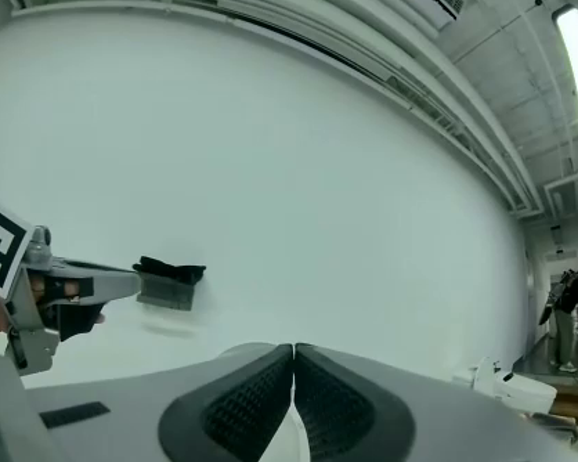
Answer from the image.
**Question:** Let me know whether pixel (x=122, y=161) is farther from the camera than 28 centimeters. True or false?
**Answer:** True

